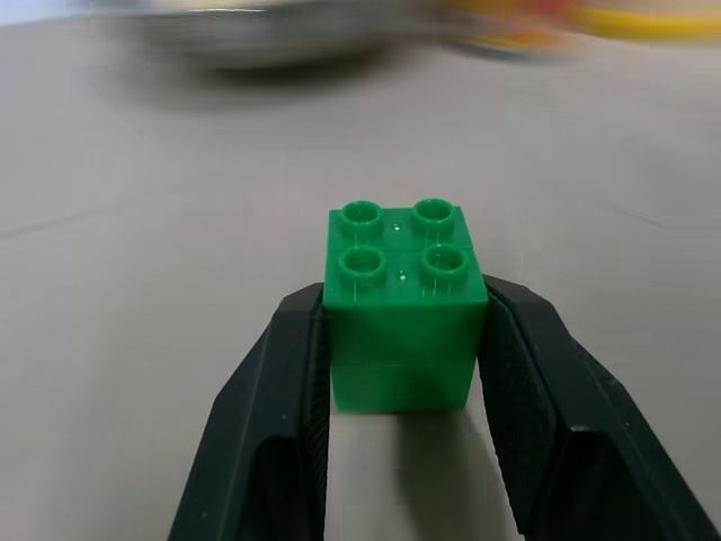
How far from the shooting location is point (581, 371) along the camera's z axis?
2.50 inches

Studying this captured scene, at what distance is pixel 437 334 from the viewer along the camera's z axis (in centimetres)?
9.0

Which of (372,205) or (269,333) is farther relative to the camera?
(372,205)

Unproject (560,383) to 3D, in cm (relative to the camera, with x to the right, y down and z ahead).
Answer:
(2.8, 1.6, 6.2)

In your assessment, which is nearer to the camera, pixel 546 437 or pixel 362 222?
pixel 546 437

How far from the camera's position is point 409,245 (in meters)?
0.097

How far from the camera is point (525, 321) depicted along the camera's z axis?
0.236 feet

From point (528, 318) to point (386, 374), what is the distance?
38 mm

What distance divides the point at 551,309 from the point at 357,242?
0.043 metres

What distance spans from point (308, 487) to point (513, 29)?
0.967ft

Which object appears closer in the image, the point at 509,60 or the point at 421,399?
the point at 421,399

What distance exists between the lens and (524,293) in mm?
81

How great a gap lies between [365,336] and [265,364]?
0.091 ft

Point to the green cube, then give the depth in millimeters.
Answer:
(403, 310), 85 millimeters

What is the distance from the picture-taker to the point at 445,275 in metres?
0.084

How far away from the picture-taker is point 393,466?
0.312ft

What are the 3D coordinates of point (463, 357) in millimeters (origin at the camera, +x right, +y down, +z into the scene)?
(22, 19, 96)

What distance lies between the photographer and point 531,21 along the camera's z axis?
0.272 m
